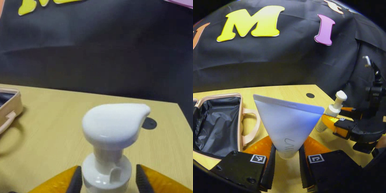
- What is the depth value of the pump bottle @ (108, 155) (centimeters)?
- The estimated depth of the pump bottle @ (108, 155) from the camera is 10.1 cm.
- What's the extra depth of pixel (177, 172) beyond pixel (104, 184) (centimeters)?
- Pixel (177, 172) is more remote from the camera than pixel (104, 184) by 13.8 cm.
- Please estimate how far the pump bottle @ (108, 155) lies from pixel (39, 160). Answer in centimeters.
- The Euclidean distance from the pump bottle @ (108, 155) to pixel (39, 160) measures 25.3 cm.
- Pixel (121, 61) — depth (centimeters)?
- The camera sees pixel (121, 61) at a depth of 55.2 cm.
